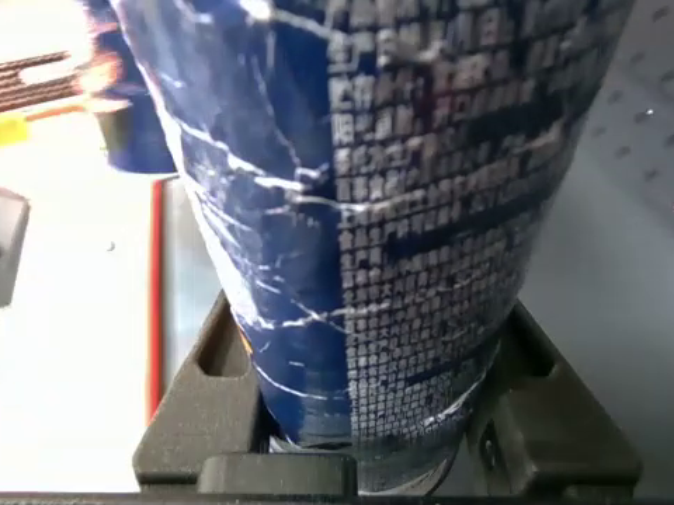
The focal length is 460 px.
Could you estimate how far the point at (619,298) is from the camera? 0.260 m.
Could you estimate how far the point at (622,387) is from the camera? 0.224 m.
Could you estimate how far the point at (626,159) is from the camera? 0.310 m.
